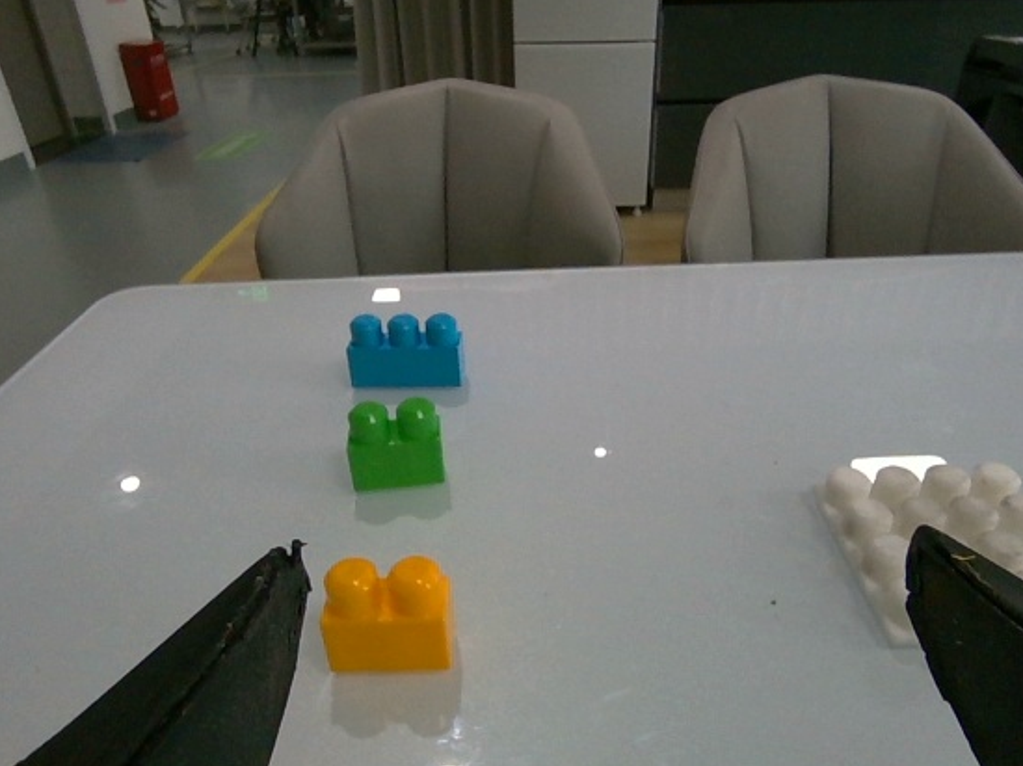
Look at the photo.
the yellow block located at (389,616) span across: 2.5 inches.
